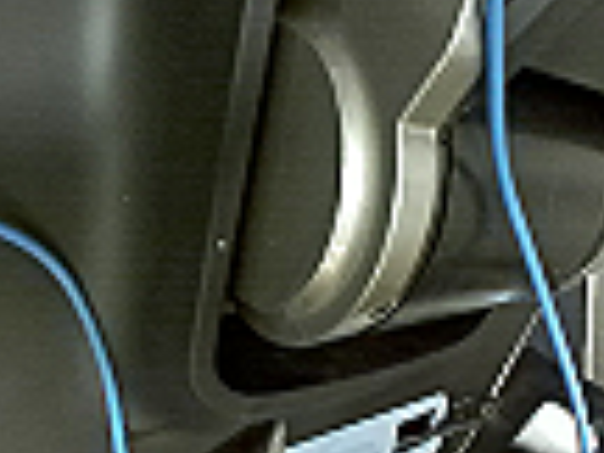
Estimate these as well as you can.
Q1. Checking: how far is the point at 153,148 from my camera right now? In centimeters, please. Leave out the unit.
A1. 17.9

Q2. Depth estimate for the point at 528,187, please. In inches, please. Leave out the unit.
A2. 6.8

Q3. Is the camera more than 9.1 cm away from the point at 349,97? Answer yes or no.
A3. Yes.

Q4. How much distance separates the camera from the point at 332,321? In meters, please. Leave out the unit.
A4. 0.155

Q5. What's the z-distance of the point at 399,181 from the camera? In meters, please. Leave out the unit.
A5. 0.136

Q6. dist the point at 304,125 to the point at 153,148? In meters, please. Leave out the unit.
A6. 0.058

